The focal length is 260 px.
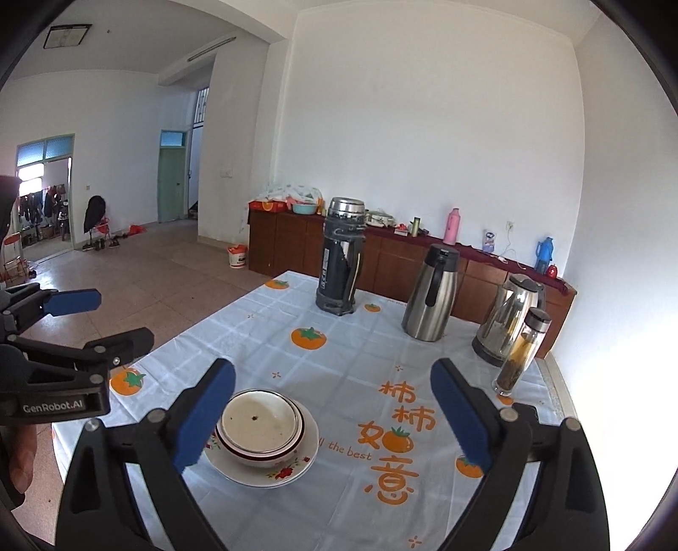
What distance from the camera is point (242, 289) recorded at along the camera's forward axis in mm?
2700

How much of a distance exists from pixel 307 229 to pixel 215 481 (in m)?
2.554

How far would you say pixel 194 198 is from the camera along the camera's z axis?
562.2cm

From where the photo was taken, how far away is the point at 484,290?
6.823 ft

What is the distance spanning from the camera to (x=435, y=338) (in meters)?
0.696

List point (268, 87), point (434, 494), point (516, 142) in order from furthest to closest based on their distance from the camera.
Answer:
point (268, 87), point (516, 142), point (434, 494)

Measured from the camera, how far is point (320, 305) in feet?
2.619

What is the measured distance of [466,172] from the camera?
85.74 inches

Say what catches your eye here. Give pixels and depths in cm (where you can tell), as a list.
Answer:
- desk [360, 352]: 62.2 cm
- bowl [259, 426]
- plate [293, 468]: 29.1 cm
- thermos [341, 258]: 71.7 cm

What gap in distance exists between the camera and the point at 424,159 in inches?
91.55

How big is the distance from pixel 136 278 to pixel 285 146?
253.1cm

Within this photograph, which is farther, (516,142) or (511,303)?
(516,142)

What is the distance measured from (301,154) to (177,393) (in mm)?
3096

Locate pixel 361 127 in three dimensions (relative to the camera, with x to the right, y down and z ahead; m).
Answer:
(0.331, -1.810, 2.479)

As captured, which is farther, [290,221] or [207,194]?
[207,194]

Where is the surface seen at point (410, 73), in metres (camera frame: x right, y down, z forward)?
(0.861, -2.369, 1.996)

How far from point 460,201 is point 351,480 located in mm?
2654

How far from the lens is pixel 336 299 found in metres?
0.765
